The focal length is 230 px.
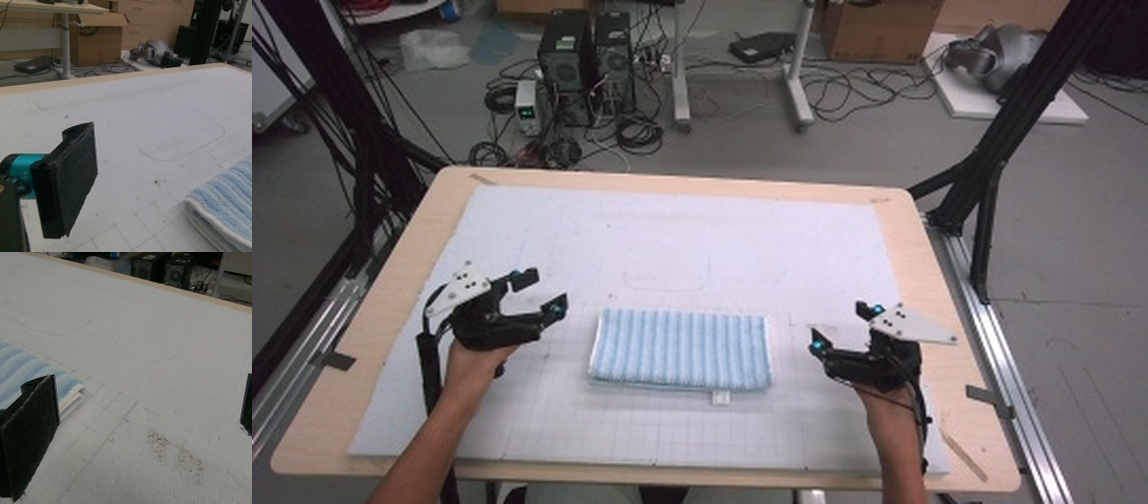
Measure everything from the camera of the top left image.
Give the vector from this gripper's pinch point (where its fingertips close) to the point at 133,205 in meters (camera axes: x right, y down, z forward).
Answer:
(-0.017, 0.061, 0.086)

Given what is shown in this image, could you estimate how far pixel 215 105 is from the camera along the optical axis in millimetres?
393

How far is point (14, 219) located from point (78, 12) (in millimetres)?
1763

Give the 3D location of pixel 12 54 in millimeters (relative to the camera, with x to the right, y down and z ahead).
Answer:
(-1026, -661, 2228)

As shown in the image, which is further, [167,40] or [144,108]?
[167,40]

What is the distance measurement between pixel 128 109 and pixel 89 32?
210.8cm

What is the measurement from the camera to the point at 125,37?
273.9 centimetres

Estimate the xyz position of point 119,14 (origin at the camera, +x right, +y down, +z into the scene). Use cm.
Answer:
(-6.2, -111.6, 229.3)

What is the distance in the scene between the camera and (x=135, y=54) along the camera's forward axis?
2.620 m

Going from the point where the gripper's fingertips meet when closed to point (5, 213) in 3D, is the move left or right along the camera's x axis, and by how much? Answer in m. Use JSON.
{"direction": "left", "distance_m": 0.051}

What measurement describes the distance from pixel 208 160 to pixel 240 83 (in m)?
0.348

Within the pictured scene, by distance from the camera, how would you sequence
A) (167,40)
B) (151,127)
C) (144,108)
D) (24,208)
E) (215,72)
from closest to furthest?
(24,208)
(151,127)
(144,108)
(215,72)
(167,40)

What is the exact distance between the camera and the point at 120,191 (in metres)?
0.209

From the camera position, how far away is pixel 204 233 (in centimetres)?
17.7

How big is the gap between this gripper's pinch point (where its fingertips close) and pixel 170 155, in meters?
0.155

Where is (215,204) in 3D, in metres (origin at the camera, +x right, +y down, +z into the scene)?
(0.079, 0.069, 0.192)

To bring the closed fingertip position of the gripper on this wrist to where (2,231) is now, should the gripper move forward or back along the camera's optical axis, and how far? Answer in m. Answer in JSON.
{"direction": "back", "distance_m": 0.061}

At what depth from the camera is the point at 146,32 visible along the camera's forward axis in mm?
2859

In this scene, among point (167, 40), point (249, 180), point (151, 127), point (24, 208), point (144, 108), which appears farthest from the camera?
point (167, 40)

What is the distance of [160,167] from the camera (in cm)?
24.2

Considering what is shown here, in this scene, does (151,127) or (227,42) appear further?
(227,42)

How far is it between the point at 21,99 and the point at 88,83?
11.7 centimetres

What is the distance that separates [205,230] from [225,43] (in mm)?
3755

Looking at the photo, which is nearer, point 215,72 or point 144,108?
point 144,108

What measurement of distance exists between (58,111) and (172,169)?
0.175 m

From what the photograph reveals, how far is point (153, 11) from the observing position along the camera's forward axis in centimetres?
277.2

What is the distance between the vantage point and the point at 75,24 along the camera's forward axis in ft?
6.935
